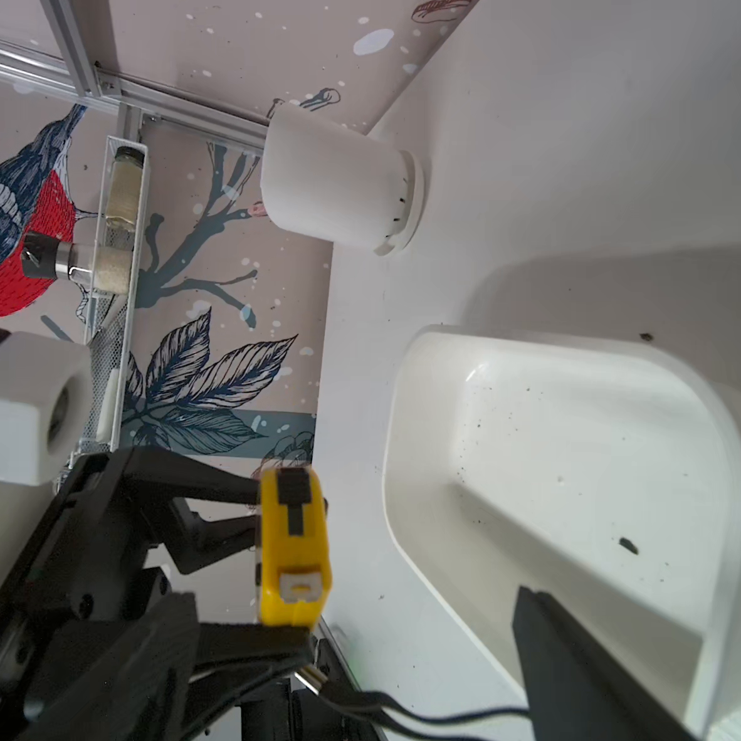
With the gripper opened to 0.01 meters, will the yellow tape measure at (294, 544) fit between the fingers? Nope.
